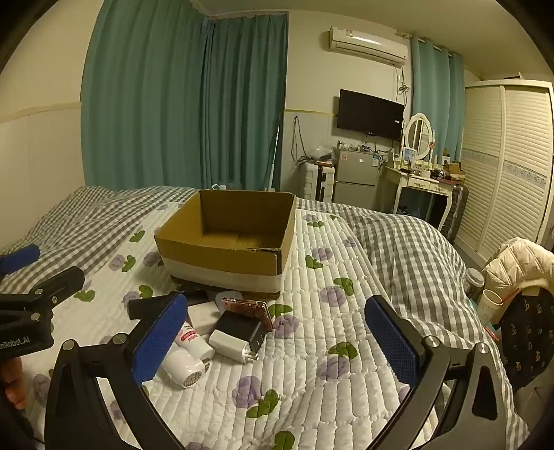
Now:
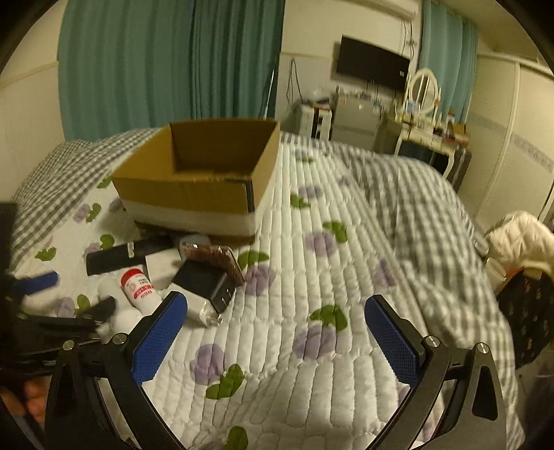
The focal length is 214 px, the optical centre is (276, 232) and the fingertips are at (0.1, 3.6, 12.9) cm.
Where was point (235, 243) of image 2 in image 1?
[262, 297]
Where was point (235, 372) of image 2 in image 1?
[272, 395]
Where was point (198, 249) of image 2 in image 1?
[237, 303]
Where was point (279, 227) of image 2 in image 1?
[298, 284]
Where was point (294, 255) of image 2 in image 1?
[312, 306]
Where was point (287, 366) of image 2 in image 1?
[314, 386]
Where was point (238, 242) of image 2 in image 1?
[265, 297]
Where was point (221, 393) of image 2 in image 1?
[260, 412]
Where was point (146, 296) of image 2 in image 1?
[193, 339]
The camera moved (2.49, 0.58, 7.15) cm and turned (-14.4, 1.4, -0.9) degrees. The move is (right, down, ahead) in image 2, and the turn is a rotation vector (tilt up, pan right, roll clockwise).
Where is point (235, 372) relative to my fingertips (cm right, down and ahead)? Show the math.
Match in image 1: (272, 395)
Lens distortion: too large to triangulate
Depth ≈ 16.7 cm
Right of the camera ≈ -3.8 cm
Down from the camera ≈ 13.2 cm
Offset = (right, down, depth) − fingertips = (-3.8, 13.2, 16.7) − (0.1, 3.6, 12.9) = (-3.9, 9.6, 3.8) cm
If I closed now, would that point be between the fingertips? no
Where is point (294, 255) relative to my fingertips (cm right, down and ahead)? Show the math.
Match in image 1: (312, 306)
Lens distortion: too large to triangulate
Depth ≈ 27.1 cm
Right of the camera = (x − centre x) × depth / focal length = (294 − 276) × 27.1 / 214 = 2.3 cm
Down from the camera = (y − centre y) × depth / focal length = (255 − 232) × 27.1 / 214 = 2.9 cm
Offset = (right, down, depth) − fingertips = (2.3, 2.9, 27.1) − (0.1, 3.6, 12.9) = (2.2, -0.7, 14.2) cm
If I closed now, would that point be between the fingertips? no
